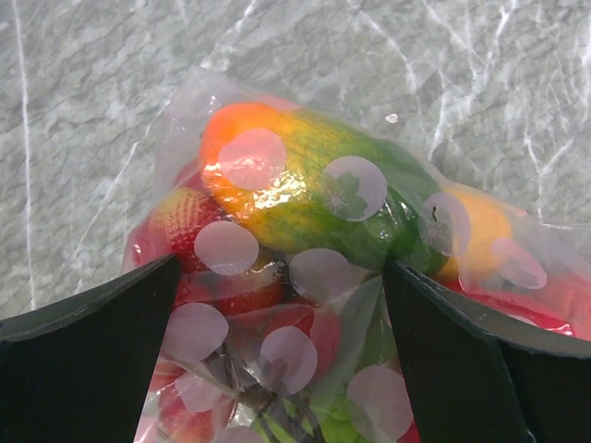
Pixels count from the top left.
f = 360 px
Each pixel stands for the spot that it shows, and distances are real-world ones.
**From the spot at pixel [447, 369], how far is the spot at pixel [71, 284]? Use a full sentence.**
From the spot at pixel [447, 369] to the spot at pixel [71, 284] it is 26.1 centimeters.

**How long would a straight line from the orange-green fruit near [305, 189] to the spot at pixel [64, 245] be? Use a full sentence.**
The direct distance between the orange-green fruit near [305, 189] and the spot at pixel [64, 245] works out to 20.5 centimeters.

**Please report the distance between the lens and the orange-green fruit near [305, 189]. Use a full sentence.**
The orange-green fruit near [305, 189] has a depth from the camera of 14.8 centimeters.

**Which of the two, the spot at pixel [59, 341] or the spot at pixel [318, 331], is further from the camera? Use a full sentence.**
From the camera's viewpoint, the farther of the spot at pixel [59, 341] and the spot at pixel [318, 331] is the spot at pixel [318, 331].

**In this picture, how far from the camera is the spot at pixel [562, 367]? Use a full sentence.**
The z-distance from the camera to the spot at pixel [562, 367] is 5.1 centimeters.

